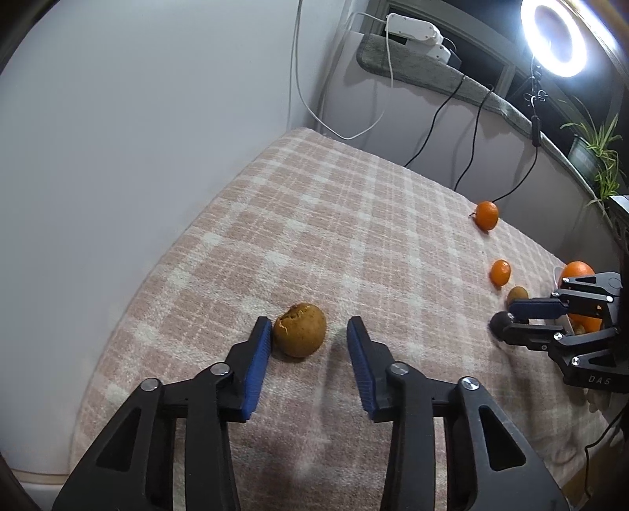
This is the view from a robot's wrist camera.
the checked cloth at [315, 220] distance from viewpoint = 7.4 inches
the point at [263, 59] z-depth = 6.0 inches
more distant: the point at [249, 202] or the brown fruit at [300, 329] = the point at [249, 202]
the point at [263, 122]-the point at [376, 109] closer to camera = the point at [263, 122]
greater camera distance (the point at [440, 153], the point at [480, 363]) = the point at [440, 153]
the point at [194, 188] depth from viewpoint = 5.9 inches
